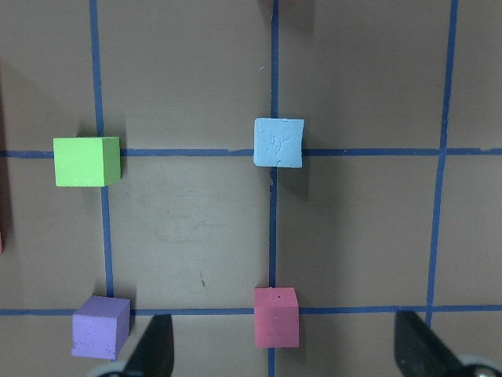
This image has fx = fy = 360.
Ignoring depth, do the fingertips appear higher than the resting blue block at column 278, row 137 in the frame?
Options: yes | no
no
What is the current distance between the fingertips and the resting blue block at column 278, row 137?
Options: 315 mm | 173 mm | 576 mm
315 mm
